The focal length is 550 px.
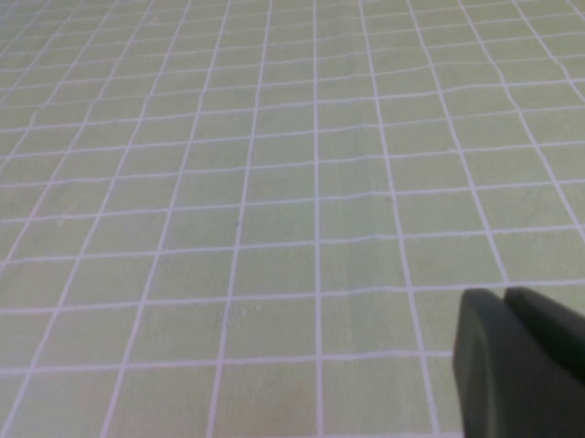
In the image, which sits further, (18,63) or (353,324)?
(18,63)

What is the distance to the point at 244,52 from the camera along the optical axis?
581mm

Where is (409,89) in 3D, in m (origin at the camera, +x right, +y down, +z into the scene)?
(0.104, -0.123, 0.484)

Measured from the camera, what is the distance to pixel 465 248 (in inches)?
13.10

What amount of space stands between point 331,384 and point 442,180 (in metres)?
0.178

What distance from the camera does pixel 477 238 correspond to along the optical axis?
1.109 ft

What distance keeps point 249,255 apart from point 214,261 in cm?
2.2

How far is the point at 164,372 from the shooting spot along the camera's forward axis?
0.291 m

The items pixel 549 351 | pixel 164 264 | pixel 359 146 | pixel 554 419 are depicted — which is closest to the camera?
pixel 554 419

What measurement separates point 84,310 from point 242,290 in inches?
3.70

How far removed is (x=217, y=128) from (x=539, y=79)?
10.82 inches

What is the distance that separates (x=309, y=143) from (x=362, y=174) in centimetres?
6.0

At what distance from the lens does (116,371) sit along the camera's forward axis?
0.966ft

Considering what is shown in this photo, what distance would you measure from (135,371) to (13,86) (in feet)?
1.372

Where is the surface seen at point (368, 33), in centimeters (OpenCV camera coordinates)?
(8.2, -20.7, 58.3)

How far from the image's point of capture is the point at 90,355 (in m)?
0.305

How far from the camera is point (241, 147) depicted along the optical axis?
445 millimetres

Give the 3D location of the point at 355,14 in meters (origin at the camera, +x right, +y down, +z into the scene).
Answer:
(0.072, -0.243, 0.624)

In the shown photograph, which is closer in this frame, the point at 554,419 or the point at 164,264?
the point at 554,419

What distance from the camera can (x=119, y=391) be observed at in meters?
0.286

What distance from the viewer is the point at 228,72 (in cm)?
55.0

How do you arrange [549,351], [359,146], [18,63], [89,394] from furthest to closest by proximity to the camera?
[18,63] > [359,146] > [89,394] > [549,351]

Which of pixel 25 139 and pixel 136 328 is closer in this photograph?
pixel 136 328
